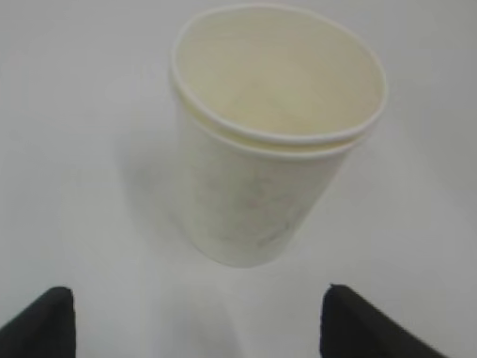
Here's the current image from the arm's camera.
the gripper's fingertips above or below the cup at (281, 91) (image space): below
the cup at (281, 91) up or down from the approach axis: up
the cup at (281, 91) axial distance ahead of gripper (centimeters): 9.9
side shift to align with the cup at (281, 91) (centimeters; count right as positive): +3.6
